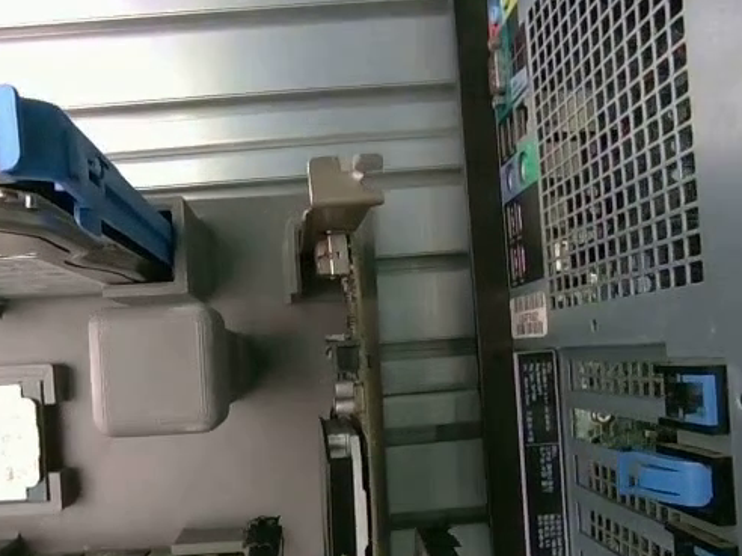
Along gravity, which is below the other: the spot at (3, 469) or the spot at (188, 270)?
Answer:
Of the spot at (3, 469) and the spot at (188, 270), the spot at (3, 469) is lower.
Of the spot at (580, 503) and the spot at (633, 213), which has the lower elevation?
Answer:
Of the spot at (580, 503) and the spot at (633, 213), the spot at (580, 503) is lower.
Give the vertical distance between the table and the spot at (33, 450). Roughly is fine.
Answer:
Measured up from the table, the spot at (33, 450) is at 2cm.
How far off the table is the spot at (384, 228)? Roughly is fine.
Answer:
The spot at (384, 228) is 0cm above the table.
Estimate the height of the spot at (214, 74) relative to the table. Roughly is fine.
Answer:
Relative to the table, the height of the spot at (214, 74) is 0cm.
